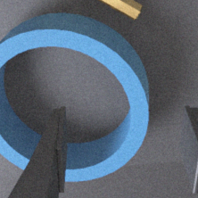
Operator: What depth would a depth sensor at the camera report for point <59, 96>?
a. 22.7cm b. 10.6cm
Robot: a
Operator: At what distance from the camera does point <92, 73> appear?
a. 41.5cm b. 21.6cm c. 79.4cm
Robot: b
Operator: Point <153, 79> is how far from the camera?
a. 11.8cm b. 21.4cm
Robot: b
